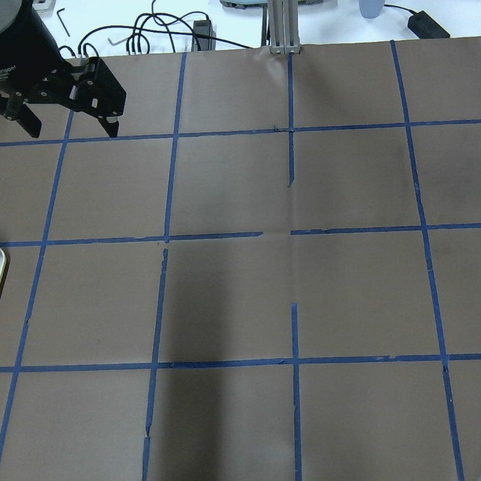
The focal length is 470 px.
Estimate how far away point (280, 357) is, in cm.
78.8
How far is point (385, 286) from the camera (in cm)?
83.2
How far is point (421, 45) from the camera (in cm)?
105.6
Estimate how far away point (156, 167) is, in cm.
95.9
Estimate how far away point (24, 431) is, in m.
0.765
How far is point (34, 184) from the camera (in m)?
0.960
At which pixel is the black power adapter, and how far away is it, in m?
(419, 23), 1.162 m
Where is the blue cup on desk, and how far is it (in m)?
(369, 9), 1.183 m
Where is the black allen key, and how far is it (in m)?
(58, 11), 1.293 m
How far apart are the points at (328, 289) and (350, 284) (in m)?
0.041
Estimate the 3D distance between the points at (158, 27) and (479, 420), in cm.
113.9
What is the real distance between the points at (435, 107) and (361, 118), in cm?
15.7
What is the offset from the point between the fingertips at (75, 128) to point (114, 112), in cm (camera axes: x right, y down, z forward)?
6.5, -0.4, -5.4
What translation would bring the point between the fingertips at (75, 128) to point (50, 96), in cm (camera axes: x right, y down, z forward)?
1.4, -1.0, -8.6
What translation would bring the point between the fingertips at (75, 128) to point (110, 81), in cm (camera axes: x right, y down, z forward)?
6.8, -3.0, -7.3
